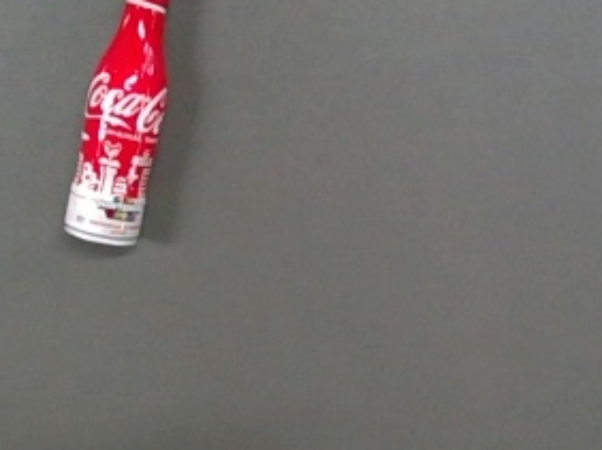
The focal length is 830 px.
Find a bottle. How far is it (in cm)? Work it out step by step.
Position in the image: (127, 97)
Endpoints: (85, 99), (163, 115)
Apparent size = √((163 − 85)² + (115 − 99)²) = 80 px
Real size ≈ 5.4 cm
Depth = focal length × real size ÷ apparent size = 830 × 5.4 ÷ 80 = 56.0 cm
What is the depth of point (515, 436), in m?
0.672
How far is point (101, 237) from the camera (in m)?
0.591
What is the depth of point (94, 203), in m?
0.581
